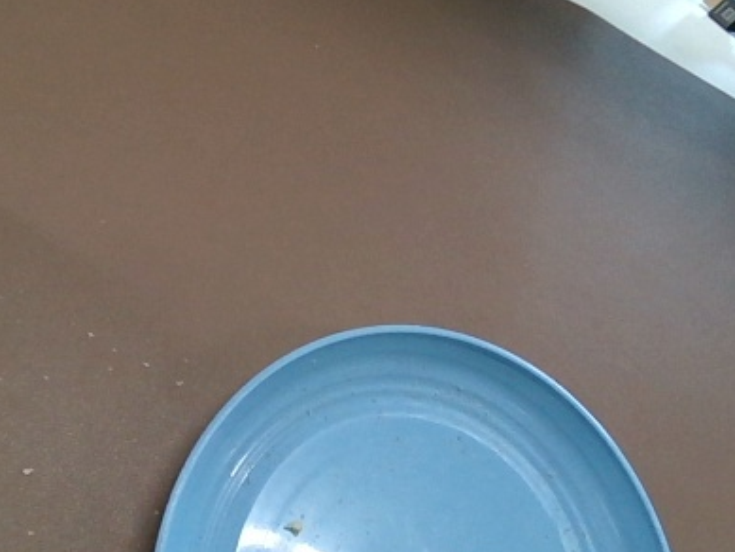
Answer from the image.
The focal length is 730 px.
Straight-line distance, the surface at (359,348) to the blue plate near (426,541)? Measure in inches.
3.0 inches
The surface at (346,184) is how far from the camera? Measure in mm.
342 millimeters
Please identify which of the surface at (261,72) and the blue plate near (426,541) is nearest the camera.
The blue plate near (426,541)
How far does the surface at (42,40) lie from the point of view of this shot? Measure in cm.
30.9 centimeters
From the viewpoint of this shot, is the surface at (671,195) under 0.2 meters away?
No
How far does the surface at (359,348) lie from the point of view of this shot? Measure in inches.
11.1 inches
